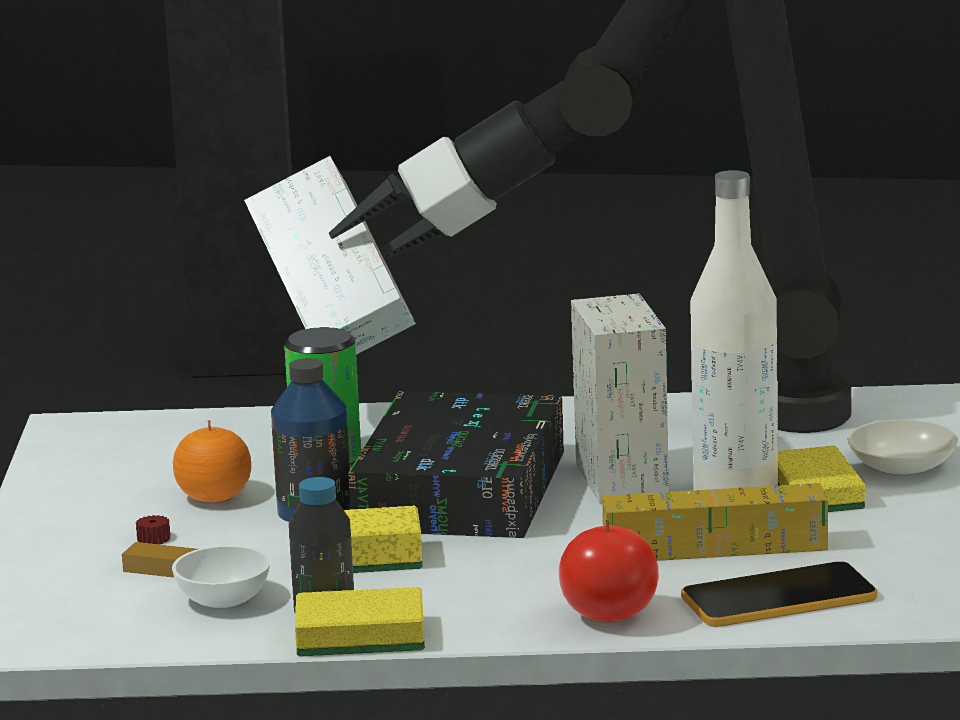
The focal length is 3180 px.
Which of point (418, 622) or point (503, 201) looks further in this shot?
point (503, 201)

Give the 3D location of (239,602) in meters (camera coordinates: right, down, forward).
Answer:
(-0.202, 0.204, 2.671)

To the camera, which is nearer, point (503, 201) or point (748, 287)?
point (748, 287)

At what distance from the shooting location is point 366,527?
2.74 m

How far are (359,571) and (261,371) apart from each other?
2419 mm

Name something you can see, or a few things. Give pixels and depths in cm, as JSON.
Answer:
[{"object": "sponge", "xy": [824, 472], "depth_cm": 285.1}, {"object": "phone", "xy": [778, 593], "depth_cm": 264.4}]

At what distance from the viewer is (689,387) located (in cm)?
501.7

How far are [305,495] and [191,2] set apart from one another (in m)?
2.42

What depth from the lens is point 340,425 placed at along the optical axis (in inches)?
111.46

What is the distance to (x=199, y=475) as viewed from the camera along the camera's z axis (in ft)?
9.41

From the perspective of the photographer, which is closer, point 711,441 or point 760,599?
point 760,599

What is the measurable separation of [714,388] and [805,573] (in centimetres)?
21.0

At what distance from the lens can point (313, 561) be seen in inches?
103.54

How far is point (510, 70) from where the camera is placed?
6126mm

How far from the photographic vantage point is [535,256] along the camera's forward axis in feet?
18.66

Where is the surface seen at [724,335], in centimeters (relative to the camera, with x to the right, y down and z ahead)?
(21.4, -2.1, 278.4)

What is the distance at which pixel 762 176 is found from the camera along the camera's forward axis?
9.698ft

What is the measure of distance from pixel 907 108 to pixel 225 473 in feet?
11.00
